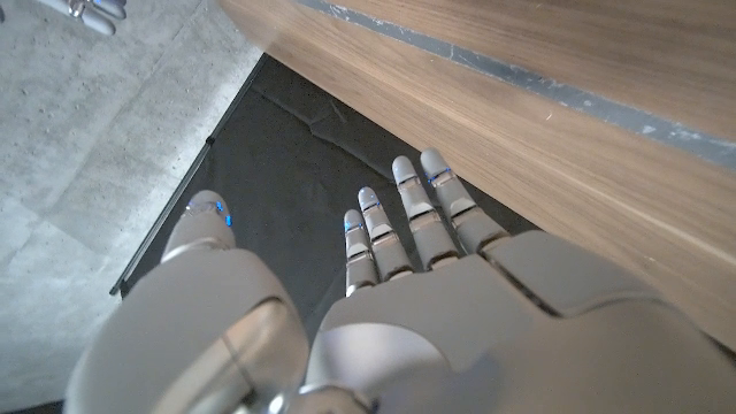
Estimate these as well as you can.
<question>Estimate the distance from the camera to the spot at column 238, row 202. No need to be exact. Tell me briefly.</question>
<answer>707 mm or so.</answer>
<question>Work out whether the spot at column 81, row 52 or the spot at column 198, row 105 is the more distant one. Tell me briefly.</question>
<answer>The spot at column 198, row 105, by depth.</answer>
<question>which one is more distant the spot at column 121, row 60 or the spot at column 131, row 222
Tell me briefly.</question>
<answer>The spot at column 131, row 222 lies farther out.</answer>
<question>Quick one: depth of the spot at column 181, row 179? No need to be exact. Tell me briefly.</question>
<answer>918 mm from the camera.</answer>
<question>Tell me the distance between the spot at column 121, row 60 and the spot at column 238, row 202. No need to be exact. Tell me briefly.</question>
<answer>Estimated: 450 mm.</answer>
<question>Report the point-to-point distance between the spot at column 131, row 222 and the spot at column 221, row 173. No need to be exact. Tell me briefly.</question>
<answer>Approximately 411 mm.</answer>
